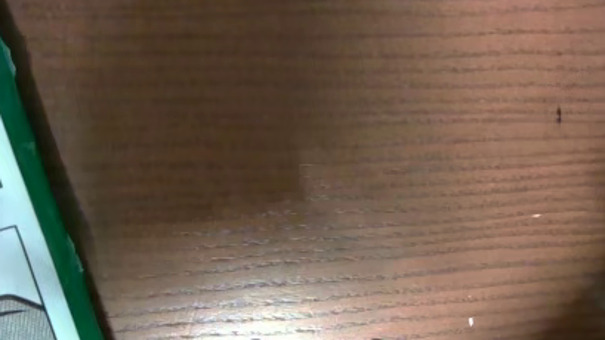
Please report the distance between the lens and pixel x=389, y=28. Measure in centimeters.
13.5
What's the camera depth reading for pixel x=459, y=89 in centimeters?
14.0
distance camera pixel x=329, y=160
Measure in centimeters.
13.4
